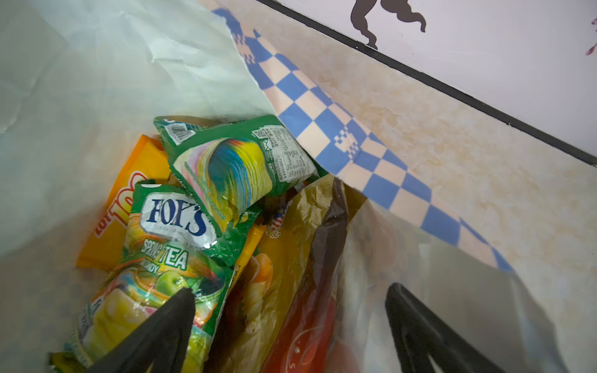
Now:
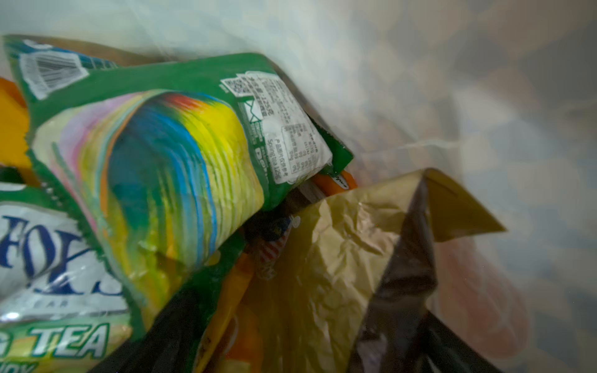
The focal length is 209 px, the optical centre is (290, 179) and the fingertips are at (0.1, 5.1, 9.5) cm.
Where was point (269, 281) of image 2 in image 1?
[276, 238]
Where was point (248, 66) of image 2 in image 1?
[265, 122]
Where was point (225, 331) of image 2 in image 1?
[248, 262]
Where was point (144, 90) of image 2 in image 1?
[219, 138]
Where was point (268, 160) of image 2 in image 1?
[275, 169]
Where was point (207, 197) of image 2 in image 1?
[246, 181]
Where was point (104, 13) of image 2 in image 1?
[196, 104]
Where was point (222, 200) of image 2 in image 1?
[253, 184]
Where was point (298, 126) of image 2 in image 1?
[292, 152]
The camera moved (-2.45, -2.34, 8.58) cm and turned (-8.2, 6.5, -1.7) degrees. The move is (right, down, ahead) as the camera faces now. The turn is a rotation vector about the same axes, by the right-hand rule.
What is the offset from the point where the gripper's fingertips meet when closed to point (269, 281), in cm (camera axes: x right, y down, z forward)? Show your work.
In image 1: (276, 238)
Lens distortion: small
Without the rotation = (276, 238) rotated by (8.2, -6.5, 1.7) degrees = (251, 207)
Shift in y = 207 − 281 = -74 px
Pixels from centre = 207 − 179 = 28 px
Depth = (focal length × move down − pixels from centre × move ahead) ÷ shift = (209 × (-2.34) − 28 × 8.58) ÷ (-74) = (-489.06 − 240.24) ÷ (-74) = -729.3 ÷ (-74) = 9.9 cm
Right of the camera ≈ -1.0 cm
Down from the camera ≈ 4.5 cm
From the fingertips = (right, down, depth) − fingertips = (-1.0, 4.5, 9.9) − (0.1, 5.1, 9.5) = (-1.1, -0.6, 0.4) cm
Would closing now pinch that exact spot? maybe
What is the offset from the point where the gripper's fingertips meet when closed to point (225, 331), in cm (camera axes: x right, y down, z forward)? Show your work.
In image 1: (248, 262)
Lens distortion: small
Without the rotation = (248, 262) rotated by (8.2, -6.5, 1.7) degrees = (223, 229)
Shift in y = 229 − 331 = -102 px
Pixels from centre = 229 − 179 = 50 px
Depth = (focal length × move down − pixels from centre × move ahead) ÷ shift = (209 × (-2.34) − 50 × 8.58) ÷ (-102) = (-489.06 − 429) ÷ (-102) = -918.06 ÷ (-102) = 9.0 cm
Right of the camera ≈ -2.8 cm
Down from the camera ≈ 6.1 cm
From the fingertips = (right, down, depth) − fingertips = (-2.8, 6.1, 9.0) − (0.1, 5.1, 9.5) = (-2.9, 1.0, -0.5) cm
Would closing now pinch that exact spot? maybe
